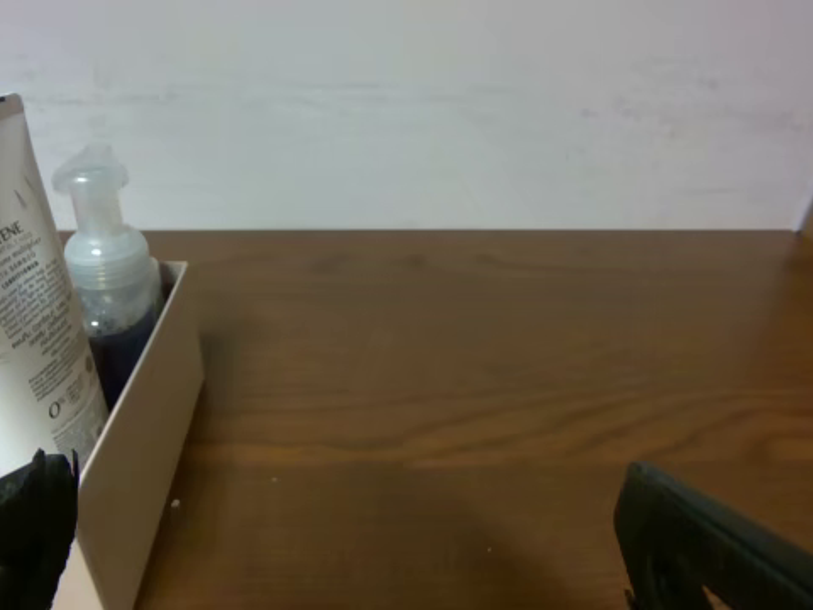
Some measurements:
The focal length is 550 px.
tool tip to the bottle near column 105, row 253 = 22.6 cm
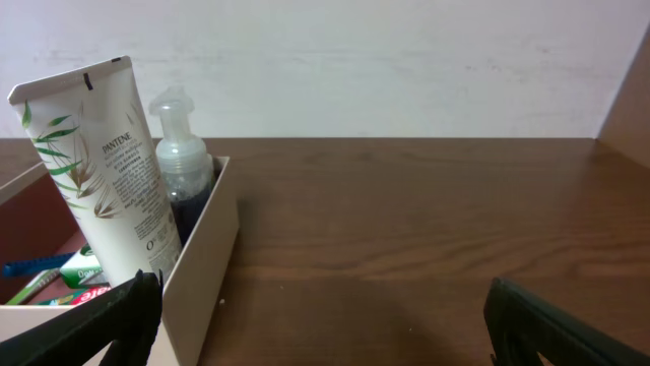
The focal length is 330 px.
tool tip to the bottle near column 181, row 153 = 22.3 cm
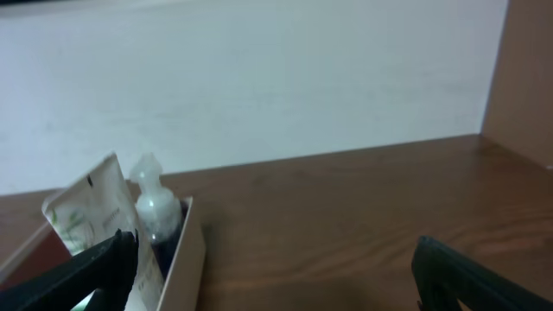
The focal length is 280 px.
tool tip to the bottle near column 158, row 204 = 25.5 cm
